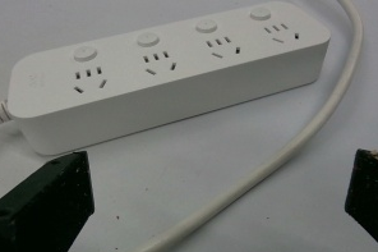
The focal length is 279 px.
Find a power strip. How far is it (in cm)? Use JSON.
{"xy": [170, 71], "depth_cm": 16.3}
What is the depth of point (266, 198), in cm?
14.1
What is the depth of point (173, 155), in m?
0.162
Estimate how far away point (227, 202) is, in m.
0.136
